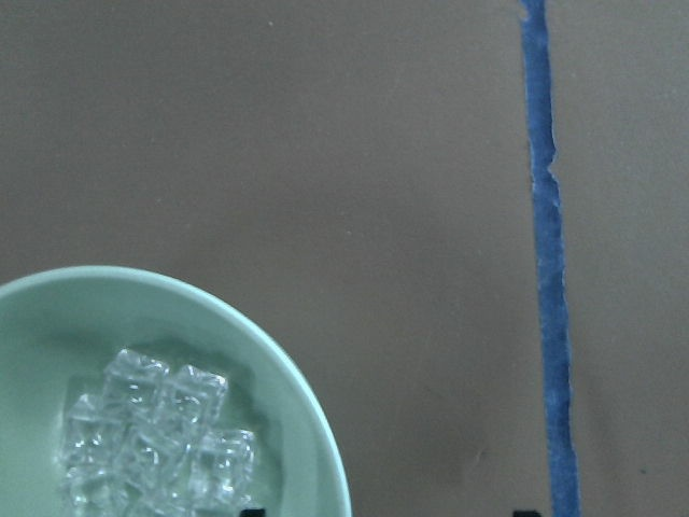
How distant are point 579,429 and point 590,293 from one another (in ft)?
0.158

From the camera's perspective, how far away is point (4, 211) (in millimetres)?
195

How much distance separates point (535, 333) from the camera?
0.586ft

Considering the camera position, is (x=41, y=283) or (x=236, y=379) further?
(x=236, y=379)

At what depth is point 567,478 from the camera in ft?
0.575

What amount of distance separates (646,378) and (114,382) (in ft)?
0.615

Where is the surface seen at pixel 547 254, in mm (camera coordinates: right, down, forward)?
(73, -1, 180)

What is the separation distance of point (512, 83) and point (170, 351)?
0.514 ft

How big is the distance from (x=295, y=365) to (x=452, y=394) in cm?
5.8

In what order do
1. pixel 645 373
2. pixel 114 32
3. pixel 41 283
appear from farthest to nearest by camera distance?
pixel 114 32 → pixel 645 373 → pixel 41 283

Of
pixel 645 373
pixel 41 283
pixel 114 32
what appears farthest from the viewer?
pixel 114 32

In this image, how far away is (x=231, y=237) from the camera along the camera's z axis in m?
0.188

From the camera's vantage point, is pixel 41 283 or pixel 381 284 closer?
pixel 41 283

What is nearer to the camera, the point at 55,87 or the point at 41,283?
the point at 41,283

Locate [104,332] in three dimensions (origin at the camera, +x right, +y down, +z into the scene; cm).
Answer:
(-7.8, 2.4, 16.1)

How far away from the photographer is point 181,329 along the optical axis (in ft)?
0.549

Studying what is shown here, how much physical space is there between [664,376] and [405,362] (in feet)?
0.298

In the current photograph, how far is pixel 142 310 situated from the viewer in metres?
0.149

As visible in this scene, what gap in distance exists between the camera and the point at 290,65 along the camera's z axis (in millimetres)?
190

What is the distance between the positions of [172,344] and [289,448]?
0.179ft

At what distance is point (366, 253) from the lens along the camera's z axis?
7.26 inches

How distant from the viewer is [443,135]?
18.4 cm

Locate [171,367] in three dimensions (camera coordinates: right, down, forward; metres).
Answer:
(-0.061, 0.039, 0.175)
